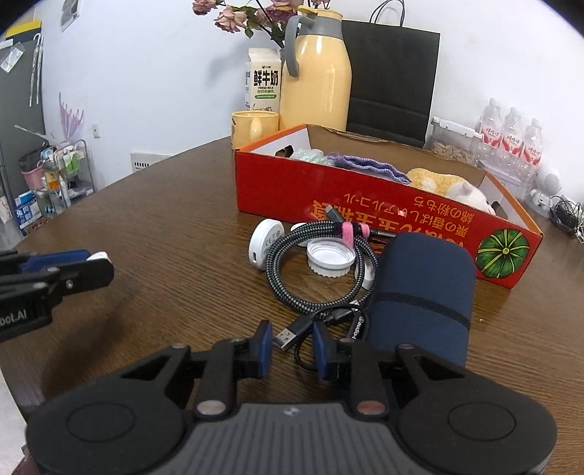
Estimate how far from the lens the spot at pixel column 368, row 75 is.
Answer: 48.1 centimeters
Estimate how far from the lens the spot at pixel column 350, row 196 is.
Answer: 23.9 centimeters
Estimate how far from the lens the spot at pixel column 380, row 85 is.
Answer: 48.2 centimeters
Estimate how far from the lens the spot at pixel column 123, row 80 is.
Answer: 86.6 centimeters
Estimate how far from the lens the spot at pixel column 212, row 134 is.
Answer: 85.7 centimeters
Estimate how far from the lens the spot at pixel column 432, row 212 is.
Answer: 21.7 centimeters
